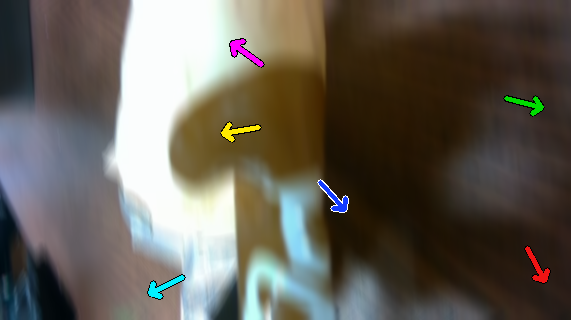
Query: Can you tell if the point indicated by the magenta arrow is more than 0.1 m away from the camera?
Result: No
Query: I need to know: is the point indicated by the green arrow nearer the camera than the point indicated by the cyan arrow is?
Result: Yes
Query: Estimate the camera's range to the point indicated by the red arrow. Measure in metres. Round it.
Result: From the lens, the point indicated by the red arrow is about 0.07 m away.
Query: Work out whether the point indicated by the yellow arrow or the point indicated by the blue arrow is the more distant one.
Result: Of the point indicated by the yellow arrow and the point indicated by the blue arrow, the more distant from the viewpoint is the point indicated by the blue arrow.
